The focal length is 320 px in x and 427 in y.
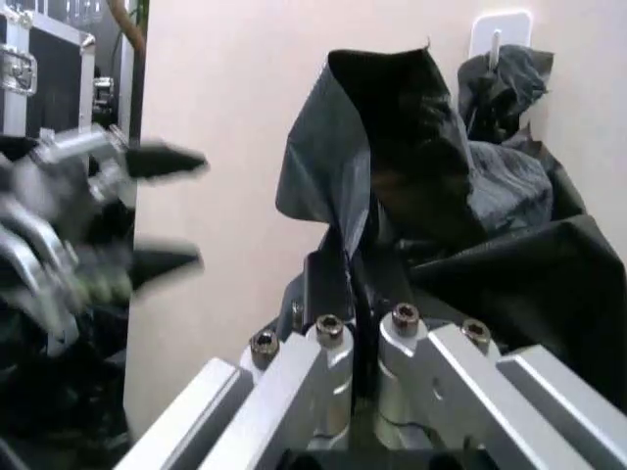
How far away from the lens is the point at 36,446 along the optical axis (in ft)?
1.781

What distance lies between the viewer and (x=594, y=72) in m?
0.265

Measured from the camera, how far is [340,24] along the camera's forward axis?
0.394 meters

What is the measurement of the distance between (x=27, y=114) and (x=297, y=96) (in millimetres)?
820

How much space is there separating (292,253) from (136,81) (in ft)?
3.666

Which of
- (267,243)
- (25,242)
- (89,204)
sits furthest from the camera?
(267,243)

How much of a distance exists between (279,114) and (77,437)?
1.908ft

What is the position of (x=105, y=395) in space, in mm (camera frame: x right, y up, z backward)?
(-422, -248, -659)

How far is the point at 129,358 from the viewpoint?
0.644 meters

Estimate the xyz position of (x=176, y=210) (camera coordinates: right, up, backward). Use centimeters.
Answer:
(-23.2, 3.5, -56.4)

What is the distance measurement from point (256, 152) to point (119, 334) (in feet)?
1.627

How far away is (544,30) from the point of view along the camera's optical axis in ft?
0.932

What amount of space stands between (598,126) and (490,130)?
8.7 centimetres

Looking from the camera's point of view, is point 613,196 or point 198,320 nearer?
point 613,196

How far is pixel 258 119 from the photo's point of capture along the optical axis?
46.5cm

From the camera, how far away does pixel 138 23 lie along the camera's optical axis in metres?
1.007

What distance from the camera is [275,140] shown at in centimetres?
44.9

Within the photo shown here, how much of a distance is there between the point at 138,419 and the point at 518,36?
0.751m

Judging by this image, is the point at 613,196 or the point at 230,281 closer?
the point at 613,196

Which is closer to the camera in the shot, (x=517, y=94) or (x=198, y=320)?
(x=517, y=94)

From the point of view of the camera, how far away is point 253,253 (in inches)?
18.44

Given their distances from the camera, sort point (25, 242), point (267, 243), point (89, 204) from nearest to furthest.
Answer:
point (25, 242), point (89, 204), point (267, 243)

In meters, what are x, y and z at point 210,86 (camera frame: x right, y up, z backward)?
(-0.160, 0.183, -0.519)
